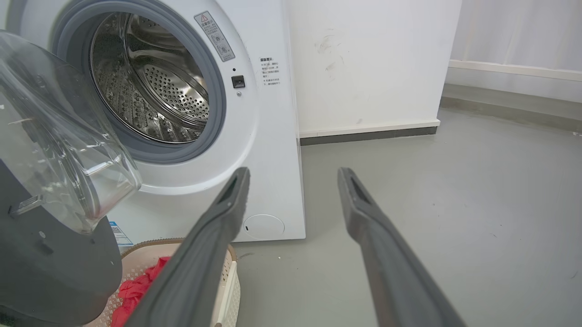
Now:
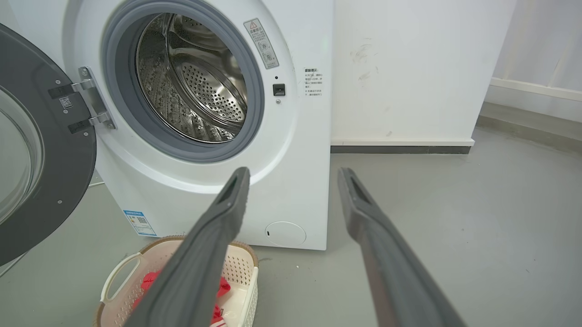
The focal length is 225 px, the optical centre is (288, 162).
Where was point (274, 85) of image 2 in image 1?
[233, 77]
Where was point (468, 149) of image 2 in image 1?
[435, 129]
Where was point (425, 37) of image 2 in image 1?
[384, 24]
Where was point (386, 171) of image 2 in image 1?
[360, 157]
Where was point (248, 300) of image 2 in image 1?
[226, 296]
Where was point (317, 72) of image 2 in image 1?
[273, 61]
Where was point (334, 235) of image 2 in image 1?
[314, 223]
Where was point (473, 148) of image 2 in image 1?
[439, 128]
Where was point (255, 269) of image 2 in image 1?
[234, 263]
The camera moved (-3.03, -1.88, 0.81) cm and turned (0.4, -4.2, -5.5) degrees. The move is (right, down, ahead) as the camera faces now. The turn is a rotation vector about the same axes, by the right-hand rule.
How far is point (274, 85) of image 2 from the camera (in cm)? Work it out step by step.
Same point in image 1: (233, 77)
Lens distortion: small
With the camera's turn undone = (233, 77) rotated by (-0.4, 4.2, 5.5) degrees = (258, 76)
Shift in x = 258 - 274 = -16 px
Pixels from centre = 258 - 288 = -30 px
Depth = (focal length · move right - pixels from centre · move ahead) / shift = (225 · (-3.03) - (-30) · 0.81) / (-16) = (-681.75 - (-24.3)) / (-16) = -657.45 / (-16) = 41.1 cm
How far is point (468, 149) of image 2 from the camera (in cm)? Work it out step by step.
Same point in image 1: (435, 129)
Lens distortion: small
With the camera's turn undone = (435, 129) rotated by (-0.4, 4.2, 5.5) degrees = (462, 145)
Shift in x = 462 - 468 = -6 px, too small to triangulate
Estimated depth ≈ 105.1 cm
